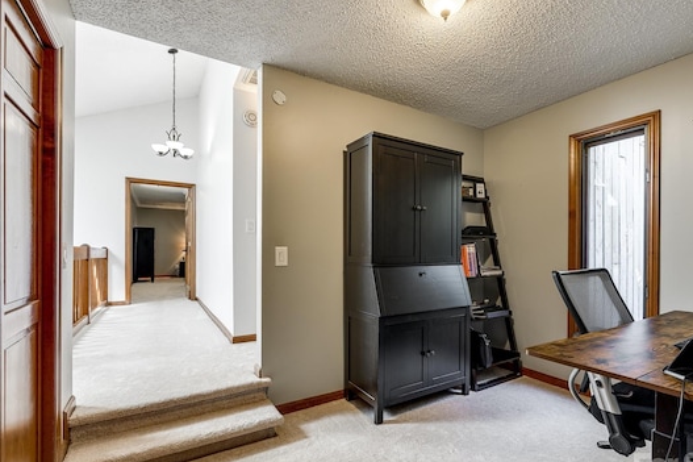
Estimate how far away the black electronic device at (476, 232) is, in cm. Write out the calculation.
Edge pixels: (461, 232), (494, 232)
Physical span ≈ 30.9 cm
Span in pixels = 494 - 461 = 33 px
Focal length ≈ 330 px
Distance = focal length · physical span / span in pixels = 330 · 30.9 / 33 = 309.0 cm
